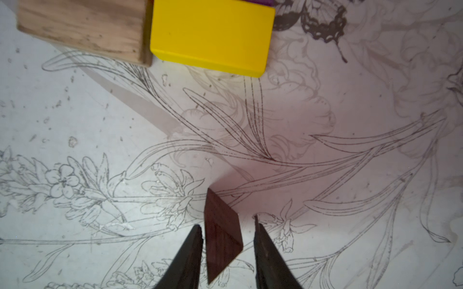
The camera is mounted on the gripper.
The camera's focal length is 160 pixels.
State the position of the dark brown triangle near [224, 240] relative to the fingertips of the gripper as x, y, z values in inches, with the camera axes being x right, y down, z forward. (-0.1, -0.1, -0.3)
